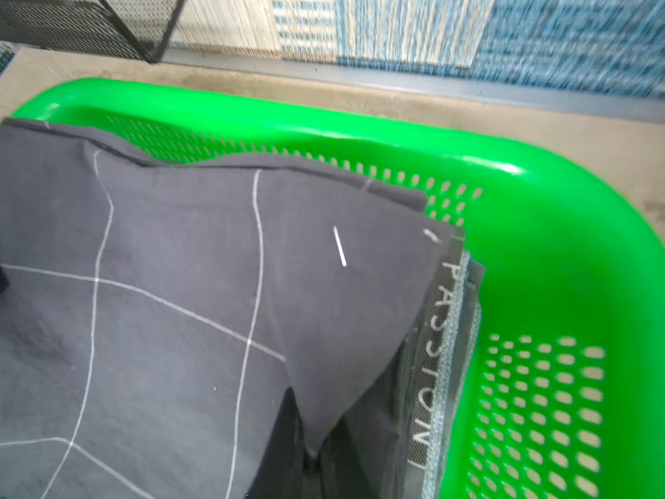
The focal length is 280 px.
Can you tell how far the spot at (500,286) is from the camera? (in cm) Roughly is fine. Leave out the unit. 17
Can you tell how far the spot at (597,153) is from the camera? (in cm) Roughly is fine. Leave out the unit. 23
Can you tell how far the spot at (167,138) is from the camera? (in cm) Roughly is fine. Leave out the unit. 18
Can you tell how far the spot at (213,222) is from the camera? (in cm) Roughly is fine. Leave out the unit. 11
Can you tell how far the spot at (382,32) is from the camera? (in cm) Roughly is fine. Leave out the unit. 27
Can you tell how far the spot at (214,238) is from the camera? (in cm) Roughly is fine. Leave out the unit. 11
